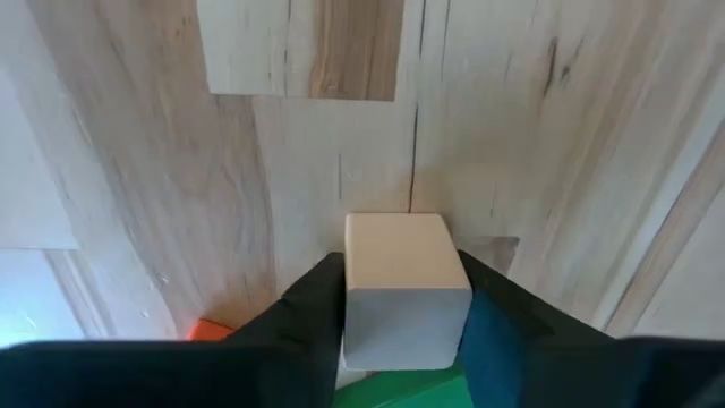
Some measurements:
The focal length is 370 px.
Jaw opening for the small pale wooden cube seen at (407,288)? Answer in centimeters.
3 centimeters

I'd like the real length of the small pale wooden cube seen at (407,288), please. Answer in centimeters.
4 centimeters

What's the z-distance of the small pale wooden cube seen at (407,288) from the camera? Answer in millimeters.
82 millimeters

